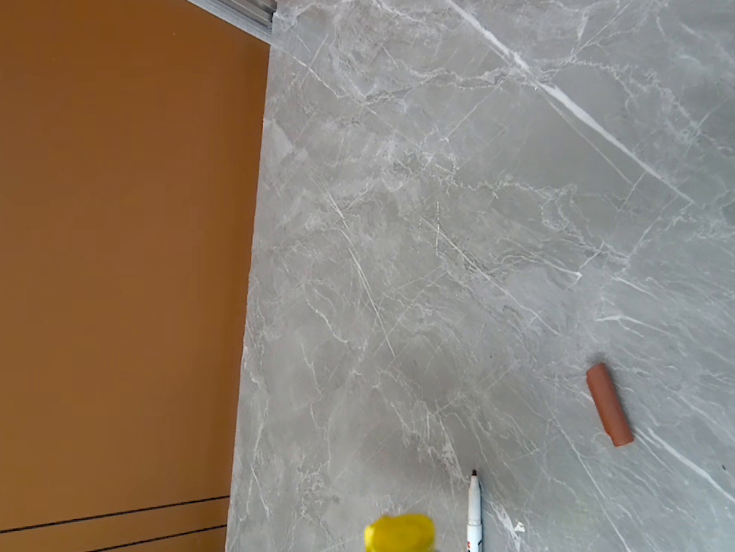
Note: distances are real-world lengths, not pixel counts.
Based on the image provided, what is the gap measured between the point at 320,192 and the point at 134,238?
24.3 centimetres

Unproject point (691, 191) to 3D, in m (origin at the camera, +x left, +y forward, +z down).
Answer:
(-0.173, 0.248, -0.042)

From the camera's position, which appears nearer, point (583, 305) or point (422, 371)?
point (583, 305)

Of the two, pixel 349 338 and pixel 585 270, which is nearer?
pixel 585 270

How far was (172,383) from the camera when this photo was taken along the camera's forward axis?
0.623 metres

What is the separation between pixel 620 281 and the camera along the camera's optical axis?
0.884 feet

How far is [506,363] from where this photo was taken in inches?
12.59

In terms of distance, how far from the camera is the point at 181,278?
636 millimetres

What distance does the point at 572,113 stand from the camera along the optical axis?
31.0 centimetres

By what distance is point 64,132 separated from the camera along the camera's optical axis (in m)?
0.571

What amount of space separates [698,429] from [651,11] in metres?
0.223

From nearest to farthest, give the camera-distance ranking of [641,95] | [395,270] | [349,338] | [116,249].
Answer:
1. [641,95]
2. [395,270]
3. [349,338]
4. [116,249]

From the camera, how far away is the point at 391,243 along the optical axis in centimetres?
42.7

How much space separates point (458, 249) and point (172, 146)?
0.433 m

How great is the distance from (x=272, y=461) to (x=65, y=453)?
0.225 m

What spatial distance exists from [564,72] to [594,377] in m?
0.187

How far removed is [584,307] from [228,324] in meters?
0.500

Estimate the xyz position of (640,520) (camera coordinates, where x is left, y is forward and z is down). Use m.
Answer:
(-0.145, 0.241, 0.121)

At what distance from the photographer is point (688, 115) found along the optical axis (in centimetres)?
25.5

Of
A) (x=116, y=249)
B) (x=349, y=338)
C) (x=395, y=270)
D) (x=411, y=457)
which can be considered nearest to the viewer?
(x=411, y=457)

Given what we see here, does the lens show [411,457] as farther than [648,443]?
Yes

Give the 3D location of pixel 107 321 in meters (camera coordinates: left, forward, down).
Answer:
(0.294, 0.584, 0.051)

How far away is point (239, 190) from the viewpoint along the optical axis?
69.1cm
